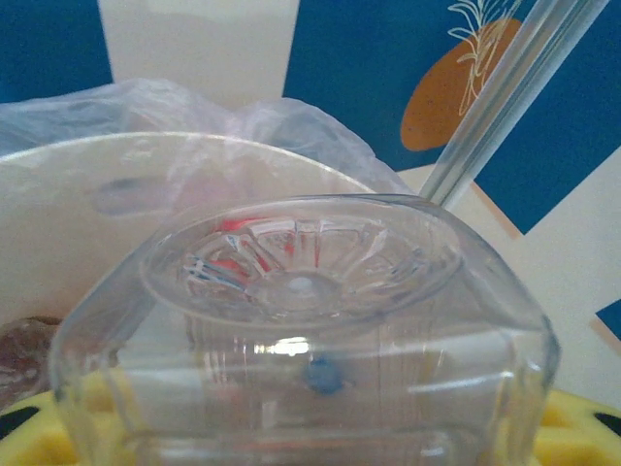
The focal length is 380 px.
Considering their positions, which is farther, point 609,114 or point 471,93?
point 471,93

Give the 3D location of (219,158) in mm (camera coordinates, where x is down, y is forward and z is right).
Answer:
(-35, 182, -42)

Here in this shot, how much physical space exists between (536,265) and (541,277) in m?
0.015

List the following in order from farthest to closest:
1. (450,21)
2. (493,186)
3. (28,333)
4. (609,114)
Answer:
(493,186) > (609,114) > (450,21) > (28,333)

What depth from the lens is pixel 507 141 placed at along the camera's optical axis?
45.4 cm

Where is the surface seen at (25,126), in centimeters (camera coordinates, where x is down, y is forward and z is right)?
(-4.3, 15.2, -11.4)

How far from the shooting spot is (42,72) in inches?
8.74

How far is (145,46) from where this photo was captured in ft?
0.774

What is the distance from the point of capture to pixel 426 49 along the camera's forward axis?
1.126ft

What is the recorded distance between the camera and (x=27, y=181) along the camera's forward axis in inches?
5.74

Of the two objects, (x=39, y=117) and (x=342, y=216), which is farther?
(x=342, y=216)

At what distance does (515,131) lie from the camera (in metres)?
0.443

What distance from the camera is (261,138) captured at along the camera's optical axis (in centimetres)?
18.7

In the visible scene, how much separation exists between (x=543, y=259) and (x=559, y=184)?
91mm

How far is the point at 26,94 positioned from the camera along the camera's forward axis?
22.8 cm

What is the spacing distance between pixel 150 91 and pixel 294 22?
136 mm

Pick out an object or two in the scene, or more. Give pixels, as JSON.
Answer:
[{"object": "clear bottle", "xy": [302, 321]}]

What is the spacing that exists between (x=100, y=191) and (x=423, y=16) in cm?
28.6
